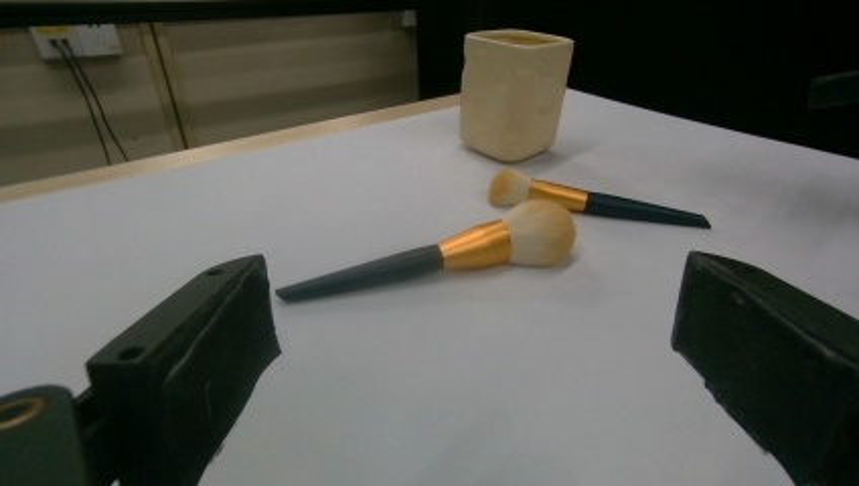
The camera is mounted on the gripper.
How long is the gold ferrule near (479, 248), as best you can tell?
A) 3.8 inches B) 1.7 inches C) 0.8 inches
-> B
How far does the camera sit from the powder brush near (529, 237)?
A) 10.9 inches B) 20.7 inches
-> A
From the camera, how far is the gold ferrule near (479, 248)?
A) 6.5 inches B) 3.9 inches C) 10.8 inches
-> C
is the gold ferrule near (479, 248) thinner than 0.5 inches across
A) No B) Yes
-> A
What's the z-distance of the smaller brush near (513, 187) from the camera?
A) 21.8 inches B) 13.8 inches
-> B
